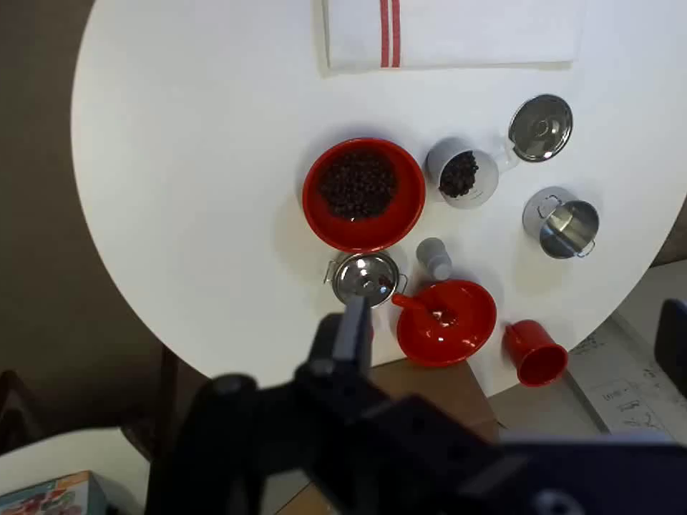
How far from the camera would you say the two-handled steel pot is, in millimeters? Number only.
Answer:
737
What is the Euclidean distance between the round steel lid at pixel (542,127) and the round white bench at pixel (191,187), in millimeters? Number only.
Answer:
481
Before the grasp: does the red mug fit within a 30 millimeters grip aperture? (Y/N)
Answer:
N
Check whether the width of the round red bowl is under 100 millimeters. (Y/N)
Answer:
N
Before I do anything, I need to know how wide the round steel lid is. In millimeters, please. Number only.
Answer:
96
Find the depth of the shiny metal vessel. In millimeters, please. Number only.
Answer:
754
